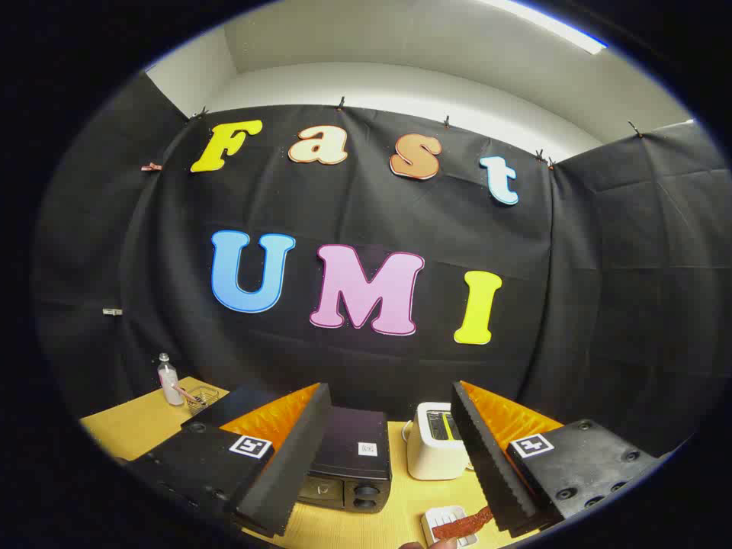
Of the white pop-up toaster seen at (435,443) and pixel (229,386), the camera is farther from pixel (229,386).
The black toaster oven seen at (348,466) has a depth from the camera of 245 millimeters.
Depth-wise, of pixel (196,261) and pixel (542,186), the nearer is pixel (196,261).
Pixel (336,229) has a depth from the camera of 864 millimeters.
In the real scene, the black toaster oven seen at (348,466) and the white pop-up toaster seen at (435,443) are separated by 192 millimeters, point to point.
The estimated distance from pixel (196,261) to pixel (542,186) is 1620 millimeters.
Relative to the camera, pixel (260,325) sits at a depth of 808 millimeters.
